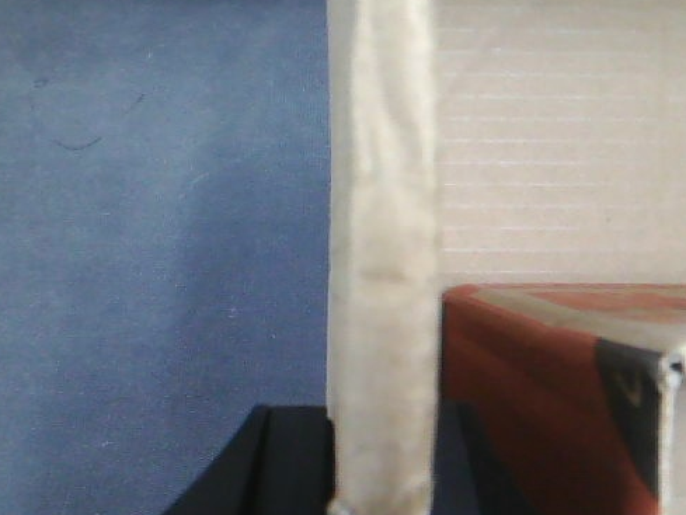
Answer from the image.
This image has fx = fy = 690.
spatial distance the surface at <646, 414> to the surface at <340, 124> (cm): 6.3
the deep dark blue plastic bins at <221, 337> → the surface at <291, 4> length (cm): deep dark blue plastic bins not visible
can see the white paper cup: nope
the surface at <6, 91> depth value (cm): 69.0
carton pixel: <535, 424>
